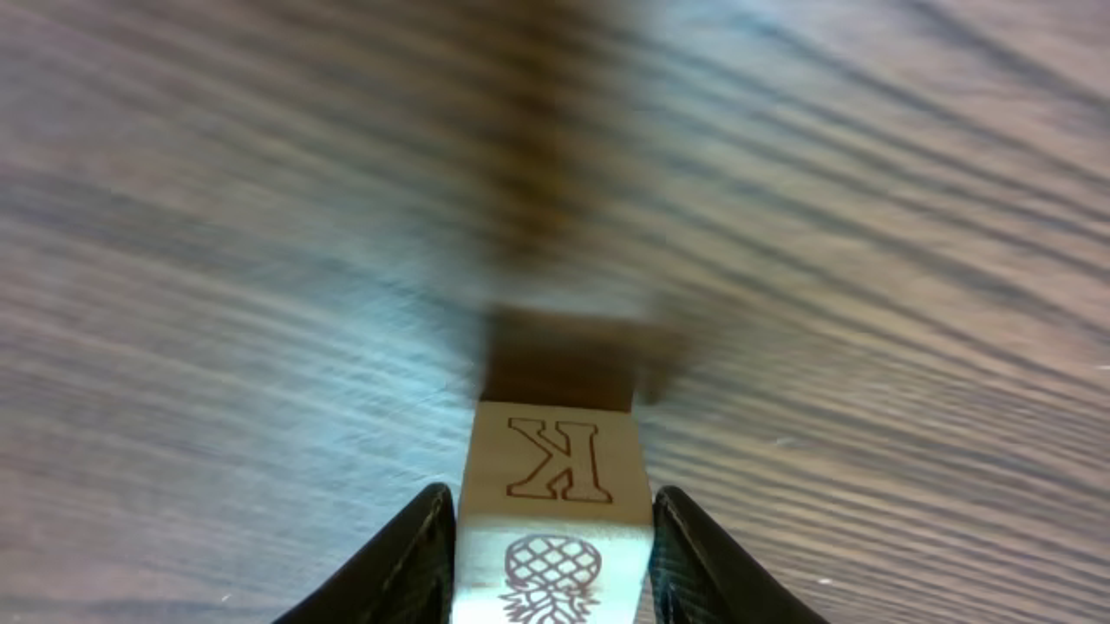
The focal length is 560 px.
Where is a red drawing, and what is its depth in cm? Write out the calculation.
Location: (552, 562)
Edges: (509, 579), (594, 579)
Size in pixels = 594 - 509 = 85 px
Physical size ≈ 1.3 cm
Depth = focal length · physical size / size in pixels = 560 · 1.3 / 85 = 8.6 cm
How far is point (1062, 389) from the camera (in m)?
0.11
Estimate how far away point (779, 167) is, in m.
0.09
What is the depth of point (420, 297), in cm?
10.0
